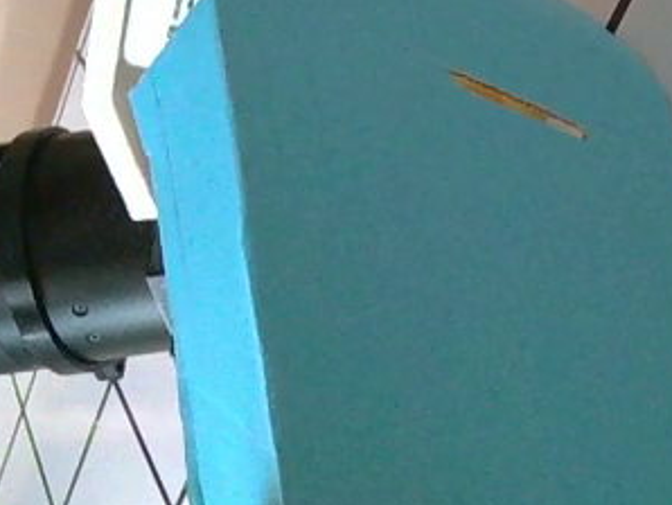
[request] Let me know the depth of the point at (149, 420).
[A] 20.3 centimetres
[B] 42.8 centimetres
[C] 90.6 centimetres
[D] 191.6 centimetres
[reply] B
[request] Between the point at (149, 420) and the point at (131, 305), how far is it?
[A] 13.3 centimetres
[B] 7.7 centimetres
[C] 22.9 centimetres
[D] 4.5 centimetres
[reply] C
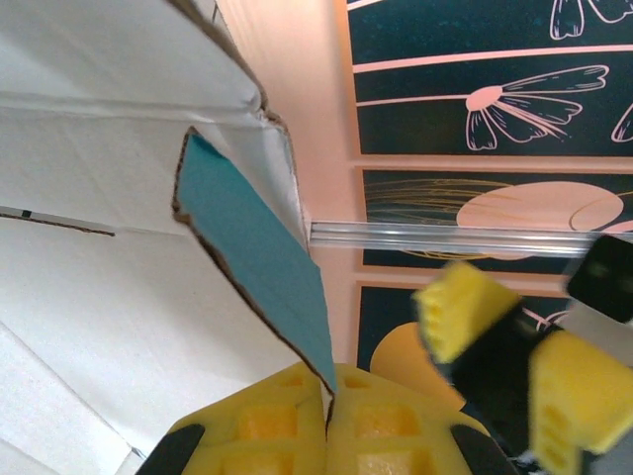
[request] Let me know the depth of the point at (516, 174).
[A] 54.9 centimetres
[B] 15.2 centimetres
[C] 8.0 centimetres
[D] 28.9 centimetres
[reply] A
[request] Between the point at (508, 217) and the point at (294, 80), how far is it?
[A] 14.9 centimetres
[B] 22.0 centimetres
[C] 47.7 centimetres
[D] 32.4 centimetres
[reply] C
